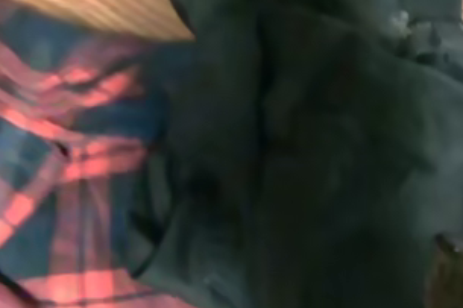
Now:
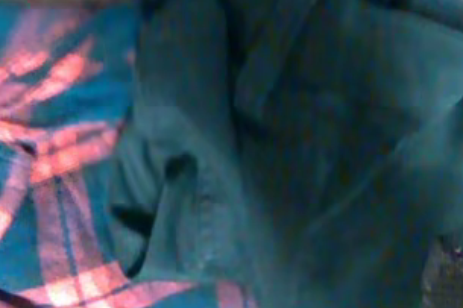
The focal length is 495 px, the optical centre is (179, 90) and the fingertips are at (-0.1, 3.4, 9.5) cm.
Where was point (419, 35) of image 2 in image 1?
[433, 82]
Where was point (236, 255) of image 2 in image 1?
[242, 284]
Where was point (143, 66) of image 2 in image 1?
[182, 87]
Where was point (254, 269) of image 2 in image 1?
[257, 297]
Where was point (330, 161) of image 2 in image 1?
[342, 177]
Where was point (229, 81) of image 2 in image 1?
[258, 104]
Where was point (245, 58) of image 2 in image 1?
[274, 84]
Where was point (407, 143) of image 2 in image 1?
[421, 182]
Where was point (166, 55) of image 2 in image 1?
[203, 77]
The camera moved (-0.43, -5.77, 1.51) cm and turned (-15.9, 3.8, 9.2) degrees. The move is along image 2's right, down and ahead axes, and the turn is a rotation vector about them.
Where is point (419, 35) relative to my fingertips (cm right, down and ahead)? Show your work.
In image 1: (433, 82)
Lens distortion: small
With the camera's turn undone = (433, 82) rotated by (15.9, -3.8, -9.2) degrees = (390, -97)
Parallax in y = -97 - 35 = -132 px
Pixels from centre = -97 - 90 = -187 px
Depth = (focal length × move down - pixels from centre × move ahead) / parallax = (495 × (-5.77) - (-187) × 1.51) / (-132) = (-2856.15 - (-282.37)) / (-132) = -2573.78 / (-132) = 19.5 cm
Right of the camera = (x - centre x) × depth / focal length = (419 - 179) × 19.5 / 495 = 9.5 cm
Down from the camera = (y - centre y) × depth / focal length = (35 - 90) × 19.5 / 495 = -2.2 cm
From the fingertips = (right, down, depth) - fingertips = (9.5, -2.2, 19.5) - (-0.1, 3.4, 9.5) = (9.6, -5.6, 10.0) cm
Between the fingers? no
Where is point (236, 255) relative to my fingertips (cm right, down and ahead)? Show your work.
In image 1: (242, 284)
Lens distortion: small
With the camera's turn undone = (242, 284) rotated by (15.9, -3.8, -9.2) degrees = (223, 128)
Parallax in y = 128 - 255 = -127 px
Pixels from centre = 128 - 90 = 38 px
Depth = (focal length × move down - pixels from centre × move ahead) / parallax = (495 × (-5.77) - 38 × 1.51) / (-127) = (-2856.15 - 57.38) / (-127) = -2913.53 / (-127) = 22.9 cm
Right of the camera = (x - centre x) × depth / focal length = (236 - 179) × 22.9 / 495 = 2.6 cm
Down from the camera = (y - centre y) × depth / focal length = (255 - 90) × 22.9 / 495 = 7.6 cm
From the fingertips = (right, down, depth) - fingertips = (2.6, 7.6, 22.9) - (-0.1, 3.4, 9.5) = (2.7, 4.2, 13.4) cm
Between the fingers? no
